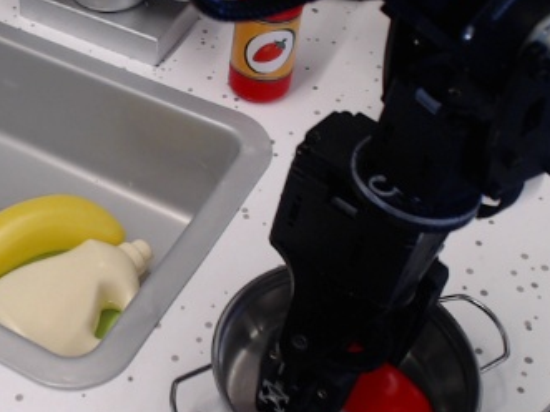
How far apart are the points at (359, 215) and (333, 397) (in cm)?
6.0
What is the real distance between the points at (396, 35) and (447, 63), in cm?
1.9
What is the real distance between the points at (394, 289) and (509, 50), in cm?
9.7
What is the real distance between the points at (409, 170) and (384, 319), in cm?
10.5
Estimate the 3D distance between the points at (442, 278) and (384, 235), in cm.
6.5
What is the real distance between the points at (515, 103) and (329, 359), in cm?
10.9
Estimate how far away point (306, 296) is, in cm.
32.4
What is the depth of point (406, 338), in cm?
37.6
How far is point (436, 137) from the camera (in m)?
0.279
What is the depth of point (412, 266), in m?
0.316
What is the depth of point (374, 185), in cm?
29.9
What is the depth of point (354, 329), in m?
0.317
